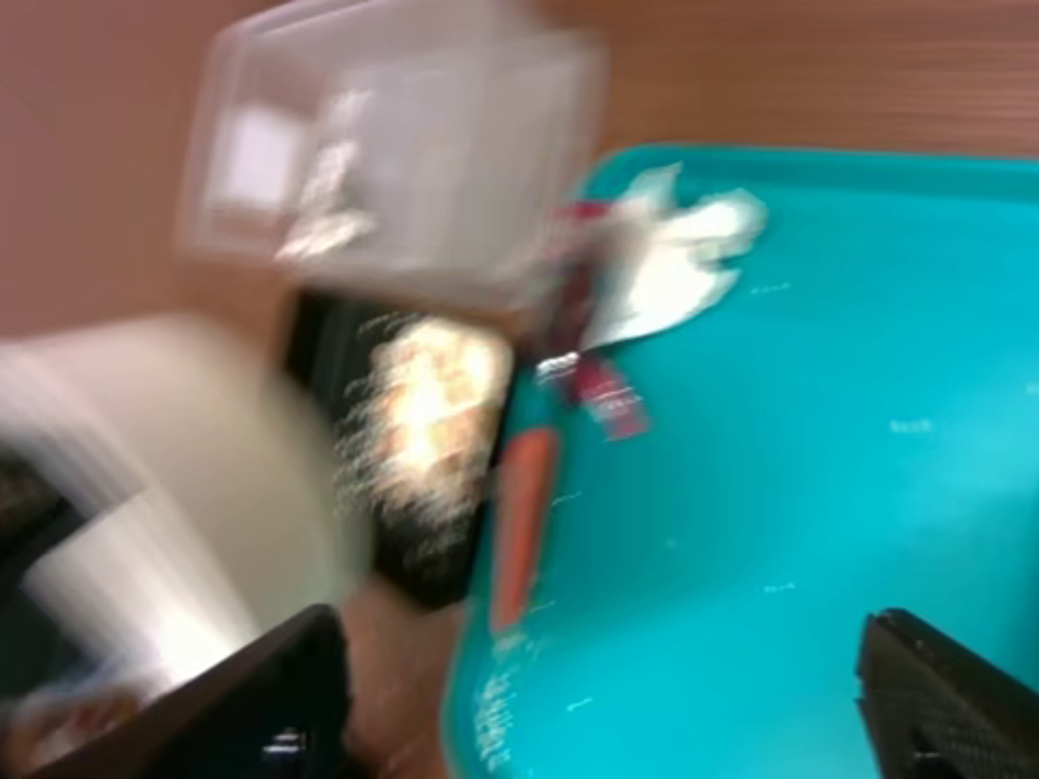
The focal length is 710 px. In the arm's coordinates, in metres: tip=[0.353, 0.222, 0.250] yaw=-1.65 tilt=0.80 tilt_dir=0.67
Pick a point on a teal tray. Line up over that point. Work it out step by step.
Teal tray: pixel (858, 477)
Spot straight below the gripper: (950, 528)
Offset right in the picture ≈ -0.039 m
Offset up in the picture ≈ 0.022 m
Picture right, in the arm's axes = (cos(yaw), sin(yaw)) = (cos(-1.65), sin(-1.65)) = (-0.079, -0.997)
Picture up, in the arm's axes = (-sin(yaw), cos(yaw)) = (0.997, -0.079)
Move = offset right * picture right + offset up * picture up = -0.039 * (-0.079, -0.997) + 0.022 * (0.997, -0.079) = (0.025, 0.037) m
New position = tip + move = (0.353, 0.222) + (0.025, 0.037) = (0.378, 0.259) m
Distance to move = sqrt(0.025^2 + 0.037^2) = 0.045 m
Lined up already (within 0.02 m)? 0.045 >= 0.02, so no
